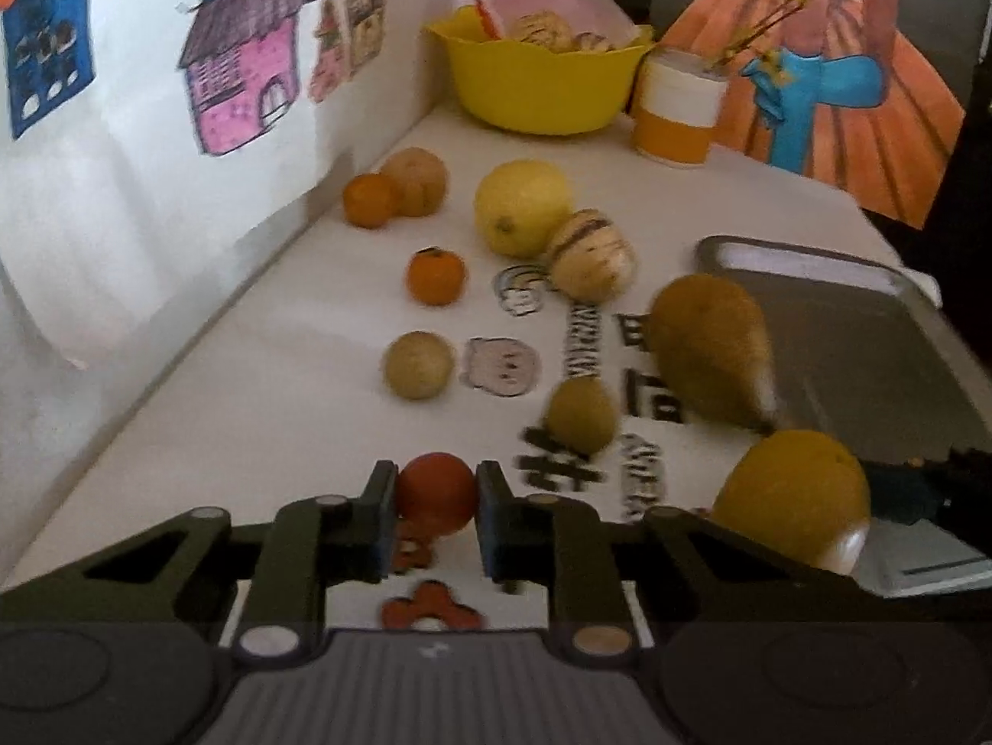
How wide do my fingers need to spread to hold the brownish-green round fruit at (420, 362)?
about 2.8 cm
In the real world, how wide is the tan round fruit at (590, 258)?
about 4.4 cm
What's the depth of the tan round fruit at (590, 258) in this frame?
about 26.6 cm
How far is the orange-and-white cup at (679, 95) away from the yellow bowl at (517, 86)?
about 15.2 cm
